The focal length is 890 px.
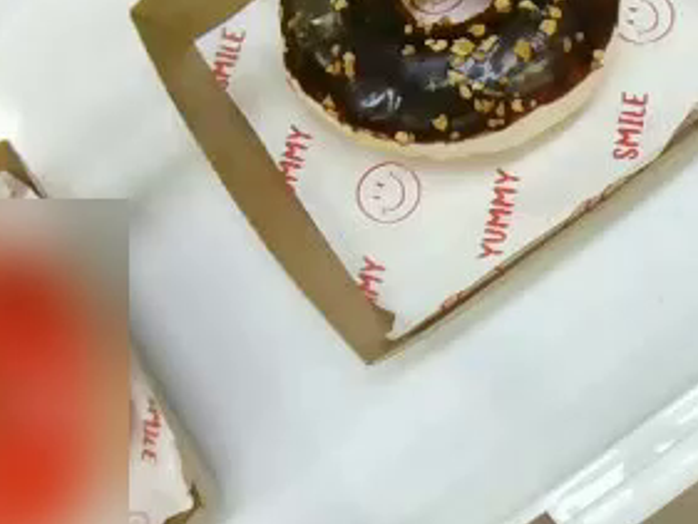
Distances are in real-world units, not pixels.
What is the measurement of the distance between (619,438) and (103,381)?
0.472 ft

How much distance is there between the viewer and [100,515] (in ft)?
0.81

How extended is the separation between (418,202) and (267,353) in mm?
61

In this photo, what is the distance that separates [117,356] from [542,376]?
0.394 ft

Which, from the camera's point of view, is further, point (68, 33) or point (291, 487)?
point (68, 33)

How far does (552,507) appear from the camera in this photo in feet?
0.68

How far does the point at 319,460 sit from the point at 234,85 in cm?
11.4

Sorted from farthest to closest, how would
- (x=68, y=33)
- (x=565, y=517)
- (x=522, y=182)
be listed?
(x=68, y=33) → (x=522, y=182) → (x=565, y=517)

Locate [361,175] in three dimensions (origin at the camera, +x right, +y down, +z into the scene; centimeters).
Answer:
(0.3, -2.5, 25.3)

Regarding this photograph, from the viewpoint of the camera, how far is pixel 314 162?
0.26 meters

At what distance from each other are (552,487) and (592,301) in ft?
0.17

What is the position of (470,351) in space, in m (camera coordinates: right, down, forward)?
(0.032, 0.024, 0.238)

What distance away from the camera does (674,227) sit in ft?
0.74

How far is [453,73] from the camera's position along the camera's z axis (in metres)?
0.21

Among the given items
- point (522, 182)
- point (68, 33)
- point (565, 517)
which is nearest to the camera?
point (565, 517)

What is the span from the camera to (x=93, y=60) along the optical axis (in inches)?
11.54

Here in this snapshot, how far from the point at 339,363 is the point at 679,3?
13.9 centimetres

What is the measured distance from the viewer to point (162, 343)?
10.49 inches

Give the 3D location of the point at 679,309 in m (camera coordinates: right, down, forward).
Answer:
(0.086, 0.012, 0.222)

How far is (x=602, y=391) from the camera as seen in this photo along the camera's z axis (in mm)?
225

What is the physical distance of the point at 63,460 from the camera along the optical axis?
242mm

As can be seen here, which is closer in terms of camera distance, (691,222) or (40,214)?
(691,222)

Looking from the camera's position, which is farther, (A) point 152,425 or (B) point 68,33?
(B) point 68,33
